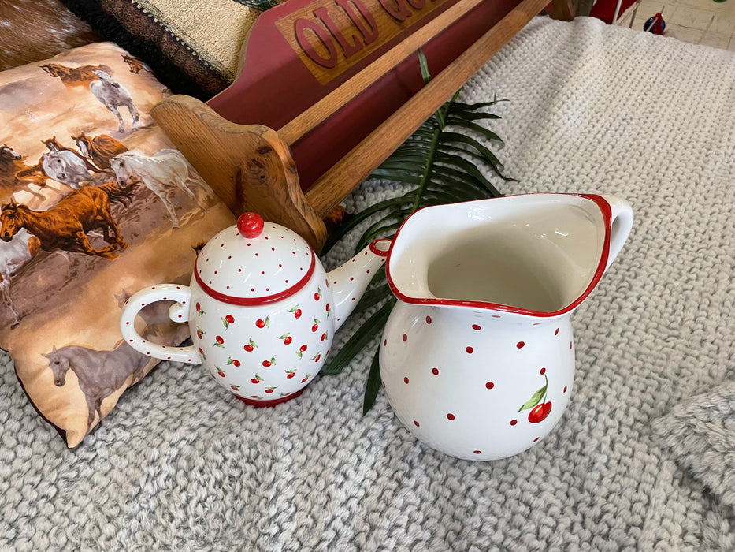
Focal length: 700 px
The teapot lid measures 9.9 centimeters across.
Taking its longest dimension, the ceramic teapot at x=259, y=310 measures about 22.5 centimeters.
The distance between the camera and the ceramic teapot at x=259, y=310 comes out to 56.4 centimeters.
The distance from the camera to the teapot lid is 56.1 centimeters.
